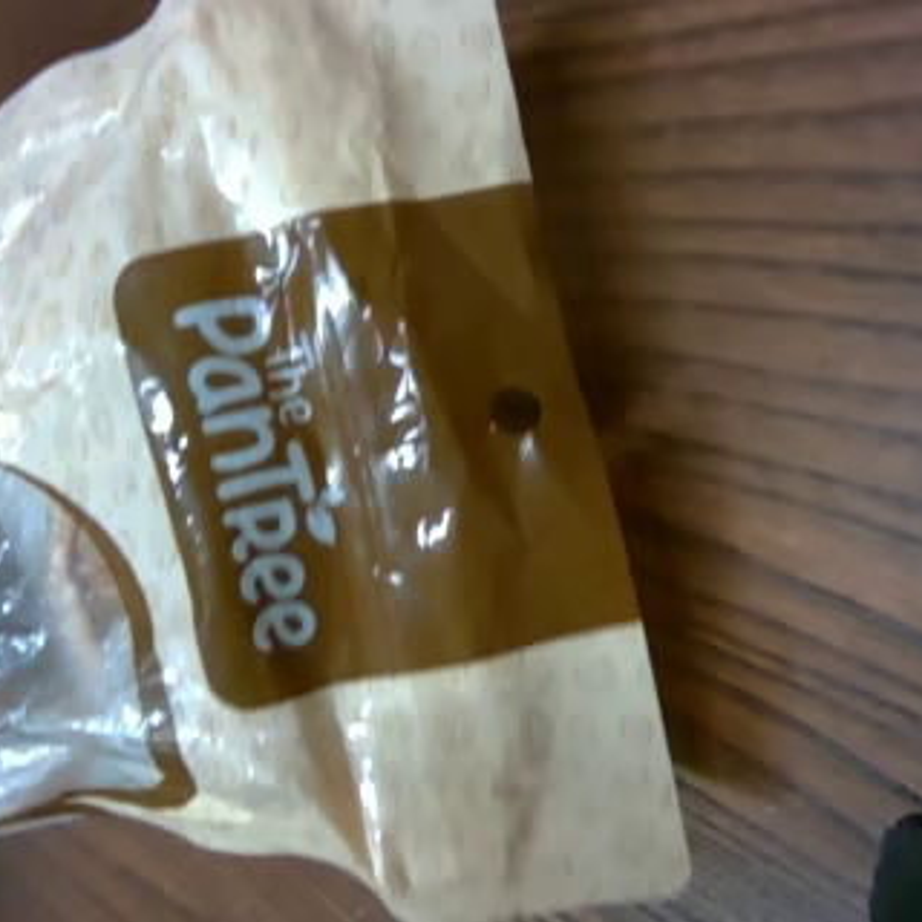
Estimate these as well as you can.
fingertip distance (the packet): 0.097 m
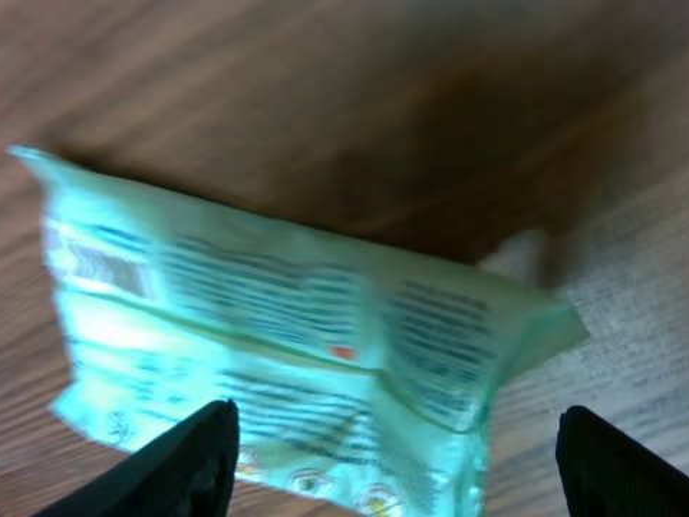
fingertip distance (the teal packet): 0.020 m
